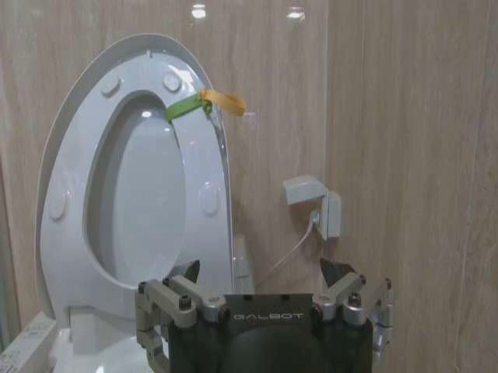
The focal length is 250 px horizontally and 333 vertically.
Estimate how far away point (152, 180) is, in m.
0.566
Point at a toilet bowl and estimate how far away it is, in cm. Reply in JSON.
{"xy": [134, 186], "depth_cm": 56.5}
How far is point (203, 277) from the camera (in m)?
0.488
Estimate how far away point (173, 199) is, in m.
0.565
